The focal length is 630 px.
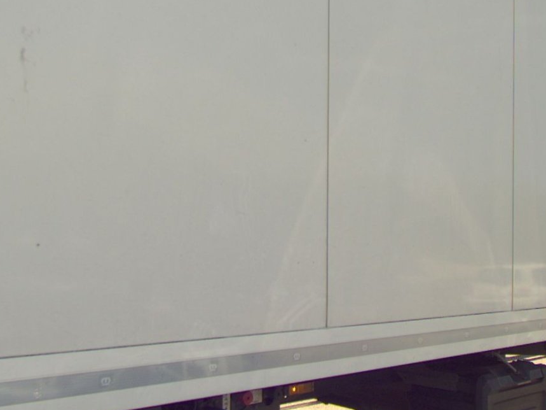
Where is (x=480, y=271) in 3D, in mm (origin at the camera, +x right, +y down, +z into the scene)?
(874, 272, 2653)

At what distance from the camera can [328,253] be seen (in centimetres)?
179

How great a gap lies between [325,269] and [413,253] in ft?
1.27

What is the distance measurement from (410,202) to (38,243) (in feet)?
4.63

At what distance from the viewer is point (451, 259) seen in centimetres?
251

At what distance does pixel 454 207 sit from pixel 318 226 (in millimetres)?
967

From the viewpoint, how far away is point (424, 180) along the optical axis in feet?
7.99

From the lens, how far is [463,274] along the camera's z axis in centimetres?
259

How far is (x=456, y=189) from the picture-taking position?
8.41 ft

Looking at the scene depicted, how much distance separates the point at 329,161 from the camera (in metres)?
1.81

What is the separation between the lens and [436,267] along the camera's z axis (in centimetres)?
247

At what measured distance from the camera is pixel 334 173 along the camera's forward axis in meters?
1.83

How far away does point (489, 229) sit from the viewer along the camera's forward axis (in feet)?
8.95

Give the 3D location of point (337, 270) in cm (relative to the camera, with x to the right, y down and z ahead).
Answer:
(22, 21, 210)

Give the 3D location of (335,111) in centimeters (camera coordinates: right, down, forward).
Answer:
(18, -25, 181)
